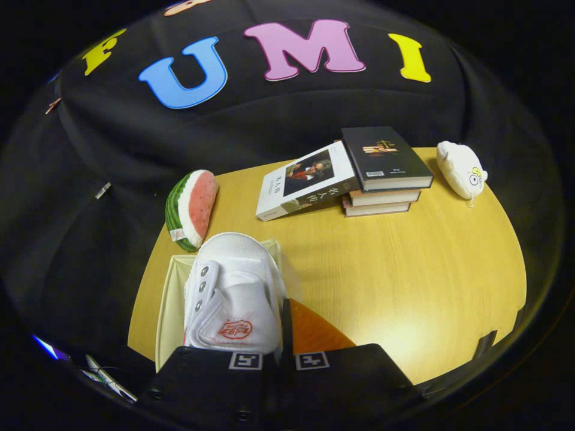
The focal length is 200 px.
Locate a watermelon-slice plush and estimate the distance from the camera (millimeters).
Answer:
(192, 209), 481 millimeters

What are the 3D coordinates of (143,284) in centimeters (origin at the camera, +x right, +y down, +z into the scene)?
(-47.2, 25.7, 47.9)

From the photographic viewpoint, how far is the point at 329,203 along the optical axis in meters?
0.500

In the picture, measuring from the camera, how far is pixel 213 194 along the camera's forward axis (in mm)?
584

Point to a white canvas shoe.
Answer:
(235, 287)

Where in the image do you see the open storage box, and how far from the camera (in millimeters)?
[167,303], 226 millimeters

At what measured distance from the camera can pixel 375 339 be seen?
0.858ft

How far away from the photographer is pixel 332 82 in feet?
1.618

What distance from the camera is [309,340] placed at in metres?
0.082

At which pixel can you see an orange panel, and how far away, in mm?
(318, 331), 91 mm

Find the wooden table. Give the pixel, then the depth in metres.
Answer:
(429,269), 0.315 metres

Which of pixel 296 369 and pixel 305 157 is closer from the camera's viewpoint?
pixel 296 369

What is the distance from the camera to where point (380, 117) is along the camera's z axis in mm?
598

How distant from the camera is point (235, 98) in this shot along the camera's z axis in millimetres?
532

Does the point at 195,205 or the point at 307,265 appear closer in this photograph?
the point at 307,265

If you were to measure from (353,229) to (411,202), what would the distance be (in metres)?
0.186

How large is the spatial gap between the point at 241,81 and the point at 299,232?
22.58 inches

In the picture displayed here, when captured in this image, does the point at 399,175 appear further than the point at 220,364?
Yes

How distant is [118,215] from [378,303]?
109.4cm

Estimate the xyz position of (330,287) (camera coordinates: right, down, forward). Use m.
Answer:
(0.087, 0.162, 0.358)

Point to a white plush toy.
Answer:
[462,169]

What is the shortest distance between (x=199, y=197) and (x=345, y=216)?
395 mm

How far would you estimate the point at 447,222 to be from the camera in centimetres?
36.7
